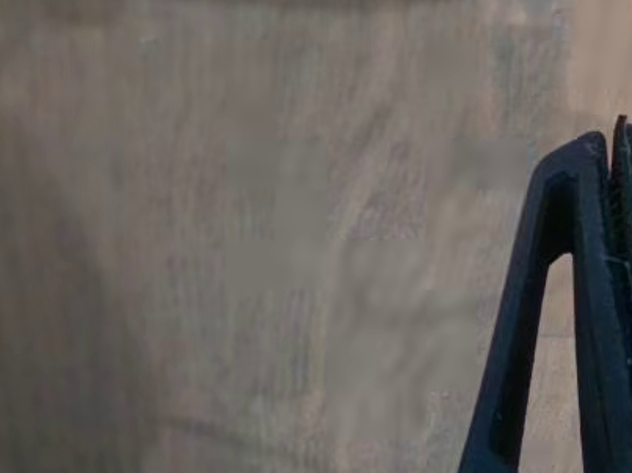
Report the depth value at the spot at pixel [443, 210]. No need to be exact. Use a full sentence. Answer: The camera sees the spot at pixel [443, 210] at a depth of 14 inches.
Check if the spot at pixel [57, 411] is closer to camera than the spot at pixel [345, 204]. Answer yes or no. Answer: No.
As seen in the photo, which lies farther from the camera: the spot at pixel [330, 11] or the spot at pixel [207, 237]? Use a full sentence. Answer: Of the spot at pixel [330, 11] and the spot at pixel [207, 237], the more distant from the viewpoint is the spot at pixel [207, 237].
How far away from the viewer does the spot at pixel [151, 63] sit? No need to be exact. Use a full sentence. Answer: The estimated depth of the spot at pixel [151, 63] from the camera is 13 inches.
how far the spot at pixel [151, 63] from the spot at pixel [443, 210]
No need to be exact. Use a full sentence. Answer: The distance separating the spot at pixel [151, 63] and the spot at pixel [443, 210] is roughly 4 inches.
